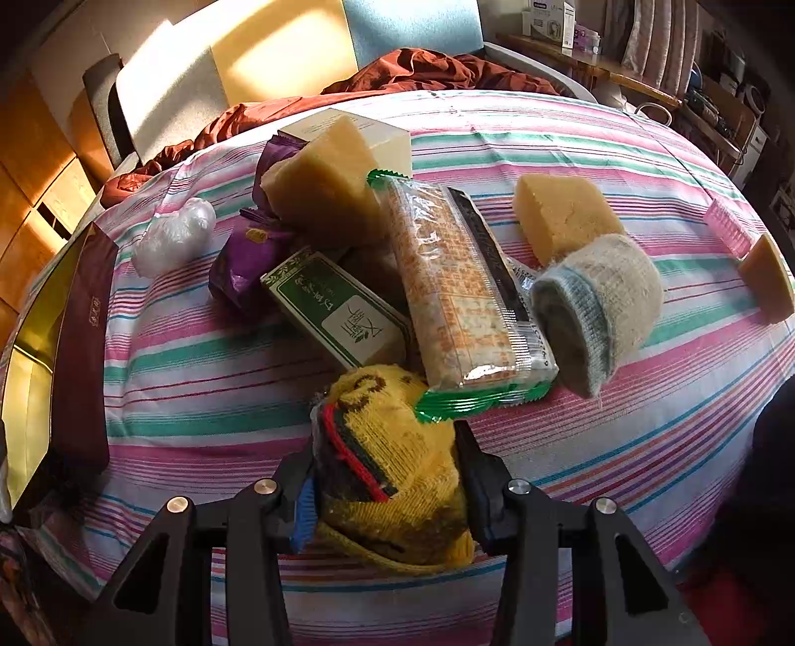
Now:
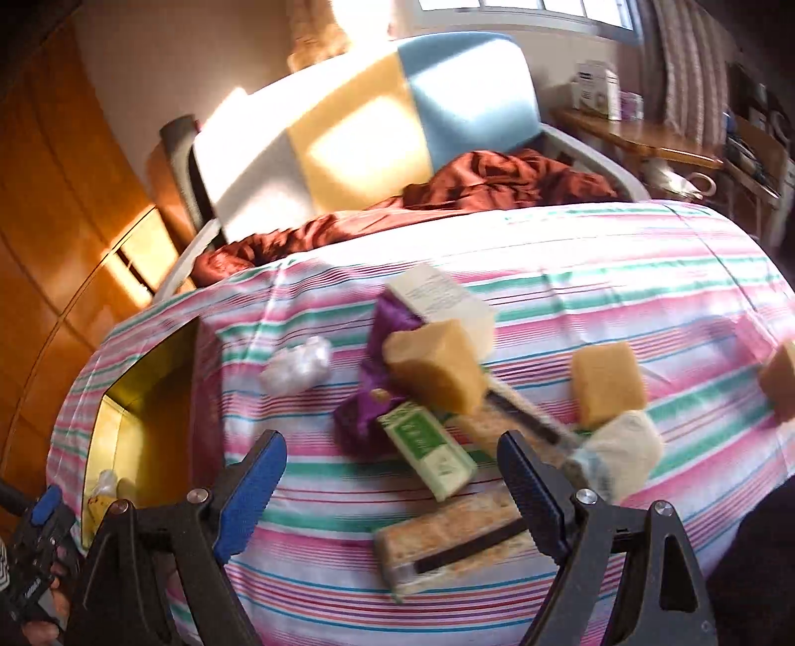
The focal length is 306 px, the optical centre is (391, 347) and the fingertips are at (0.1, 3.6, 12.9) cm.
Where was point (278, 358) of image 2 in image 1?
[152, 230]
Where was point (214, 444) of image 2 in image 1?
[97, 357]
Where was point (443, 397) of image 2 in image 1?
[335, 216]
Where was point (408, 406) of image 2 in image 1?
[302, 254]
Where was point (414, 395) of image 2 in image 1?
[301, 230]
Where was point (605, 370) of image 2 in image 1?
[565, 196]
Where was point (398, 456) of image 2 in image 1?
[288, 318]
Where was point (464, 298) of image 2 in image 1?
[369, 126]
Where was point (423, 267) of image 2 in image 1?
[326, 113]
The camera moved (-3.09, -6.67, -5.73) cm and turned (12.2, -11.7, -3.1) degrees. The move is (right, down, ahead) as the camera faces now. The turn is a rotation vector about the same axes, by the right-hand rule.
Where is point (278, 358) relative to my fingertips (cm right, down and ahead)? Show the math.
Match in image 1: (152, 230)
Lens distortion: too large to triangulate
Depth by eye ≈ 26.7 cm
Right of the camera ≈ -10.4 cm
Down from the camera ≈ 1.0 cm
From the fingertips = (right, down, depth) − fingertips = (-10.4, 1.0, 26.7) − (0.1, 3.6, 12.9) = (-10.5, -2.6, 13.8) cm
Between the fingers? no
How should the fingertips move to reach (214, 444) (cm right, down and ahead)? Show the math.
Match in image 1: (97, 357)
Lens distortion: too large to triangulate
Depth by eye ≈ 24.8 cm
Right of the camera ≈ -17.0 cm
Down from the camera ≈ 9.4 cm
From the fingertips = (right, down, depth) − fingertips = (-17.0, 9.4, 24.8) − (0.1, 3.6, 12.9) = (-17.1, 5.8, 11.9) cm
Between the fingers? no
